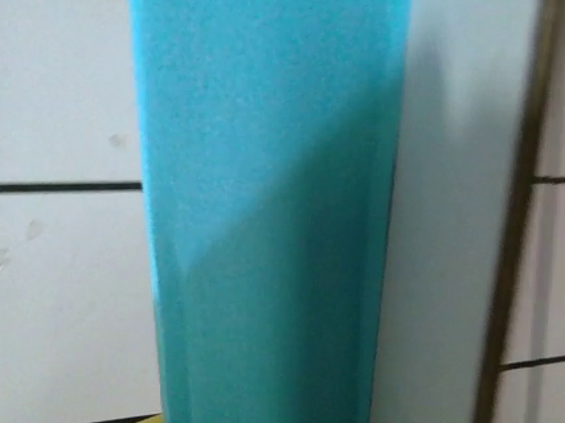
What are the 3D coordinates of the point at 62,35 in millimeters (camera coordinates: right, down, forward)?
(-82, -66, 193)

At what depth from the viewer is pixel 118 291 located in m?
0.21

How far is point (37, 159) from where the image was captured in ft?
0.64

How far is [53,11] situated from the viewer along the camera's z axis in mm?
192

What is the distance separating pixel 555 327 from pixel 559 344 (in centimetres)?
1.1

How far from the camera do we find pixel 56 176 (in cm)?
19.6

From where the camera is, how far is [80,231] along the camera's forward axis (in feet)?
0.66

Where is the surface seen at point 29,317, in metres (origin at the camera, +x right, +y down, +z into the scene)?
(-0.099, 0.042, 0.196)

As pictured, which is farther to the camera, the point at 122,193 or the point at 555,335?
the point at 555,335

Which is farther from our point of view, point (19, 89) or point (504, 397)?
point (504, 397)

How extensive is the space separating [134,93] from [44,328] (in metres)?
0.10

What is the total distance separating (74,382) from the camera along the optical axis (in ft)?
0.67

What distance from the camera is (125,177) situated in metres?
0.20

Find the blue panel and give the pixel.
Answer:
(267,224)

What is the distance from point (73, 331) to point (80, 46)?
110 millimetres

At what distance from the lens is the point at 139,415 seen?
8.47 inches

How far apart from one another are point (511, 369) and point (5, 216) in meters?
0.26

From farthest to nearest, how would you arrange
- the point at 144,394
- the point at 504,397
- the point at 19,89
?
the point at 504,397
the point at 144,394
the point at 19,89
